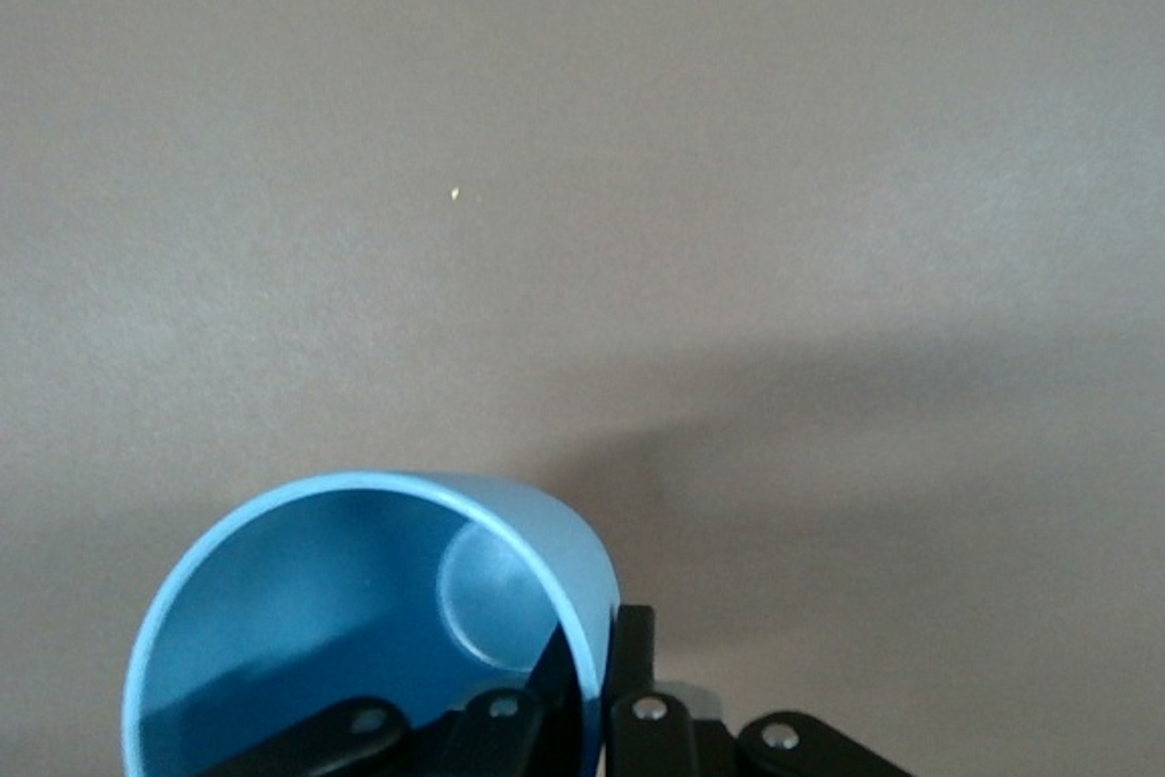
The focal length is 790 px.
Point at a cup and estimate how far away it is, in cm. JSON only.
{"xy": [346, 602], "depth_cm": 17.7}
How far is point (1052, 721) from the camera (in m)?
0.298
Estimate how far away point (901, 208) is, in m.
0.281
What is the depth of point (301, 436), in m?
0.259
